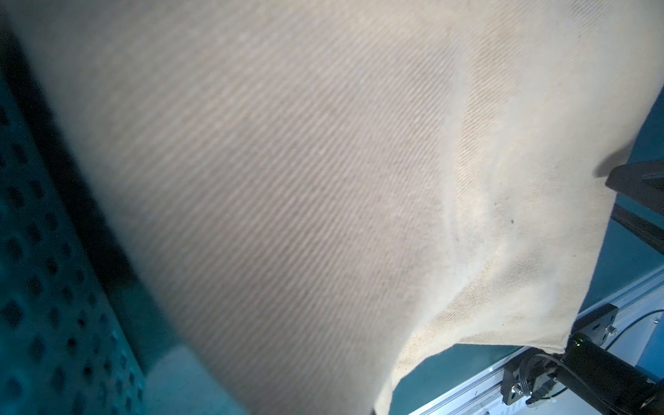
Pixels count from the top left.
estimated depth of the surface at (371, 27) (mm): 71
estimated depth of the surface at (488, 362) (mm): 272
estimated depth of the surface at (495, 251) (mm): 167
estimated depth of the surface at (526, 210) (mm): 168
